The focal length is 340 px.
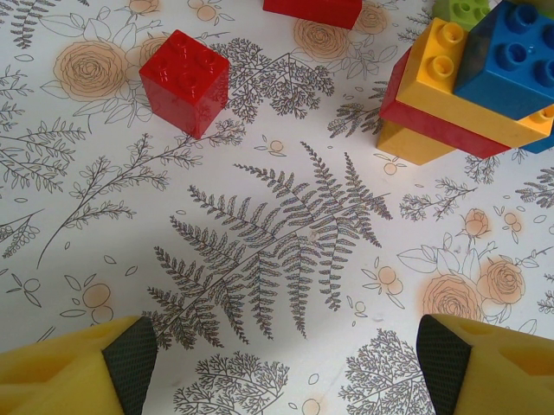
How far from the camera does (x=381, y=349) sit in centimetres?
18.4

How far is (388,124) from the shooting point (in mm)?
199

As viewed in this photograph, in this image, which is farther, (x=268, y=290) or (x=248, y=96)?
(x=248, y=96)

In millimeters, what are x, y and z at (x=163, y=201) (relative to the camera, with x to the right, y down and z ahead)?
(-64, -4, 184)

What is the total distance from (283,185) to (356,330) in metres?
0.091

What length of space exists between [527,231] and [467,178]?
52 millimetres

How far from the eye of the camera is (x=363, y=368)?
0.180 m

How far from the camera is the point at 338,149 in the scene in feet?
0.690

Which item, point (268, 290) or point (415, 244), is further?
point (415, 244)

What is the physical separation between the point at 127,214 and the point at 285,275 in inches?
3.56

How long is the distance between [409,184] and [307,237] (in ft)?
0.248

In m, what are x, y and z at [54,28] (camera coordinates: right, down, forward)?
(-0.133, -0.106, 0.198)

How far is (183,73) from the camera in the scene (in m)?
0.163

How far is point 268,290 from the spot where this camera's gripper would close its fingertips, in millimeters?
89

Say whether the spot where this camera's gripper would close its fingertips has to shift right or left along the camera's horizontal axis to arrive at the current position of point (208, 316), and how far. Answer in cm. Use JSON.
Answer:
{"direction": "left", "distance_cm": 3.9}

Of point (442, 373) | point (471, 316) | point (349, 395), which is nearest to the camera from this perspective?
point (442, 373)

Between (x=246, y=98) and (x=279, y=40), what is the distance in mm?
51

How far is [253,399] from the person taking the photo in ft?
0.547

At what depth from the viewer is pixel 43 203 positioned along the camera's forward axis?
0.566 feet

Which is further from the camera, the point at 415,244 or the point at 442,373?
the point at 415,244

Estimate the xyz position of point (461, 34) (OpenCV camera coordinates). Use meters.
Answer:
(0.075, -0.072, 0.137)

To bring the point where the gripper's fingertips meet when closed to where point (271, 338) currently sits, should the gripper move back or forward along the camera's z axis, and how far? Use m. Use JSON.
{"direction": "forward", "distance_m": 0.082}

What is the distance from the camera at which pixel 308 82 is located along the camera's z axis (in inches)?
8.61

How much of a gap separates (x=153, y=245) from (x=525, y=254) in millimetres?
228

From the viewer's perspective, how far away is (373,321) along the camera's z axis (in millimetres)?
187

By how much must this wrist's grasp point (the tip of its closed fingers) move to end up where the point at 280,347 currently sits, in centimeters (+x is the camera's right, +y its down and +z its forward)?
(-0.1, 3.9, 8.1)

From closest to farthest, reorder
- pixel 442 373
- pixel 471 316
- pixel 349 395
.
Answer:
pixel 442 373
pixel 349 395
pixel 471 316
